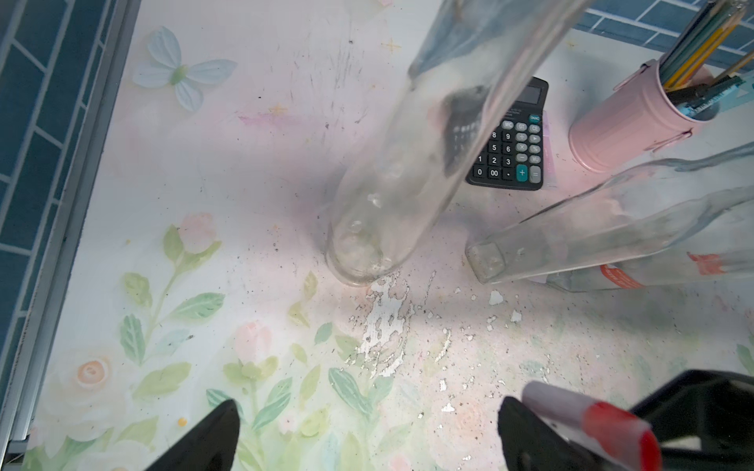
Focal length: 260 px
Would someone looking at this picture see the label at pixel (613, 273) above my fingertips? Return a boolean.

true

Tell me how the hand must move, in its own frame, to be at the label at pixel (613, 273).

25.6 cm to the right / 5.4 cm down / 17.3 cm forward

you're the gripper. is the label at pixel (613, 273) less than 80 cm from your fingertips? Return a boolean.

true

